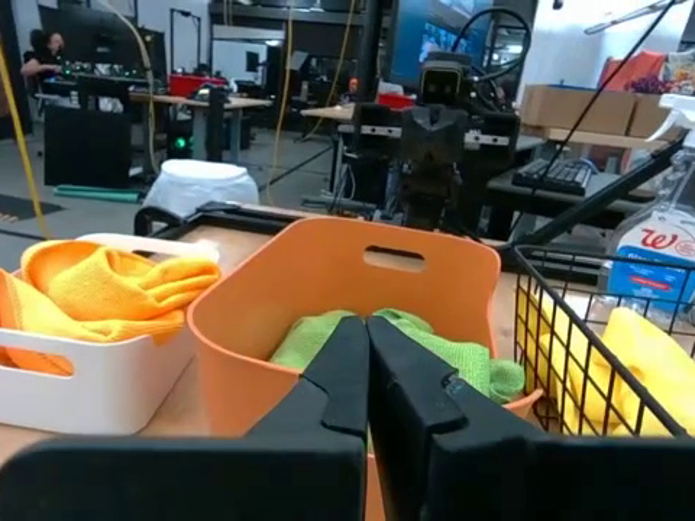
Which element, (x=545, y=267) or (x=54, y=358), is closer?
(x=54, y=358)

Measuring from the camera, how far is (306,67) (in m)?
4.95

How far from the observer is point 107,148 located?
373.5 cm

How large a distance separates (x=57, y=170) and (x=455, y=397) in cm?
450.0

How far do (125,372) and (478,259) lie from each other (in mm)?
303

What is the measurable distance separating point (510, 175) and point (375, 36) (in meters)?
0.54

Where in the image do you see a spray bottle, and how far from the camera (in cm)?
(671, 217), 61.3 cm

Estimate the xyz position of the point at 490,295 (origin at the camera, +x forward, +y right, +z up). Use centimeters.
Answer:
(41.8, 12.4, -3.1)

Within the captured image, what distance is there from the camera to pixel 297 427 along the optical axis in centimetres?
6.0

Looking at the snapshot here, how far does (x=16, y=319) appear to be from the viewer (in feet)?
0.94

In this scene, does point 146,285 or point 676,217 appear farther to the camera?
point 676,217

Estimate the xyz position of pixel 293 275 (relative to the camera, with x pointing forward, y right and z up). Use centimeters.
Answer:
(44.6, -5.2, -1.5)

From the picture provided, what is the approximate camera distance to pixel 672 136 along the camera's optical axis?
643 mm

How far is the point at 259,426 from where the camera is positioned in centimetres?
6.1

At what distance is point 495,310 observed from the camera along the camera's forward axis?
1.953 feet

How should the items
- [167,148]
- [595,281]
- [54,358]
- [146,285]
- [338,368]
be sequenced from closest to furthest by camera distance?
1. [338,368]
2. [54,358]
3. [146,285]
4. [595,281]
5. [167,148]

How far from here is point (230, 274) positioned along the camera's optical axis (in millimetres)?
311

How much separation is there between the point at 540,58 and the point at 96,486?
5171 mm
